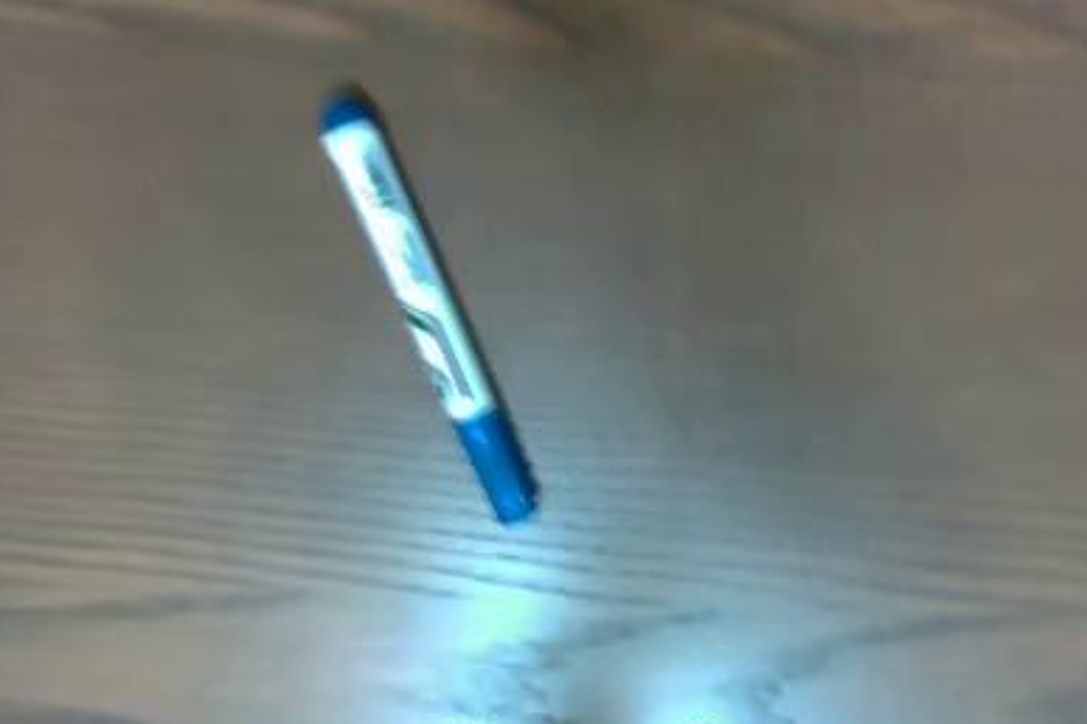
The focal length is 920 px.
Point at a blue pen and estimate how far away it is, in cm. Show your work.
Pixel: (355, 141)
Endpoints: (336, 99), (523, 519)
Apparent span = √((523 - 336)² + (519 - 99)²) = 460 px
True span ≈ 14.1 cm
Depth = focal length × true span / apparent span = 920 × 14.1 / 460 = 28.2 cm
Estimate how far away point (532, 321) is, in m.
0.295
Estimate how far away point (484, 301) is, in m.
0.294
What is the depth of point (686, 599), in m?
0.318
